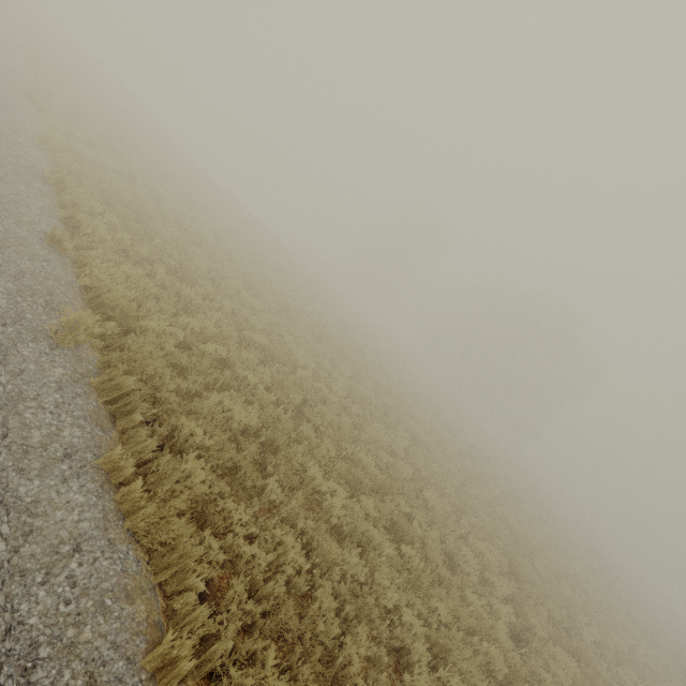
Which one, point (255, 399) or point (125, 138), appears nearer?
point (255, 399)

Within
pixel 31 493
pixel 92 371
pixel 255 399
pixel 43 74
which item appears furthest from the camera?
pixel 43 74

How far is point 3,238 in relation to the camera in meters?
5.46

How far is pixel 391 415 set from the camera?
49.2 feet

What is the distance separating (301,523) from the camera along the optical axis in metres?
5.64

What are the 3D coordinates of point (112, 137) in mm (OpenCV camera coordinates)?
(-11017, -9790, 16359)

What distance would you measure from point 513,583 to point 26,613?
40.0 ft

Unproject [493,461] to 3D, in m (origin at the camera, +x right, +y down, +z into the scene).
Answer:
(10.91, 8.58, 24.86)

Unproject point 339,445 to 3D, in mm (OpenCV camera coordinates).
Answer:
(-92, 2518, 8438)

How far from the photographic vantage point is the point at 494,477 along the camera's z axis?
19328mm

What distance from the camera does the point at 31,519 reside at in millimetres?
3006

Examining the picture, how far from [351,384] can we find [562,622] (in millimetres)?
10461

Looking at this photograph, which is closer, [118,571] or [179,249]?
[118,571]

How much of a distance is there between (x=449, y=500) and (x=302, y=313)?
35.7ft

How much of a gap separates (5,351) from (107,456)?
177 cm

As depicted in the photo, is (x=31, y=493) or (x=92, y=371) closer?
(x=31, y=493)

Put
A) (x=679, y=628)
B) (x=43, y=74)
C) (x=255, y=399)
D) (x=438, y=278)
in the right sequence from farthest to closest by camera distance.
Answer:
(x=438, y=278) → (x=679, y=628) → (x=43, y=74) → (x=255, y=399)

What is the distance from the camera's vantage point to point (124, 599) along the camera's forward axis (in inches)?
121

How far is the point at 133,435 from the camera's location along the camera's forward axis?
186 inches
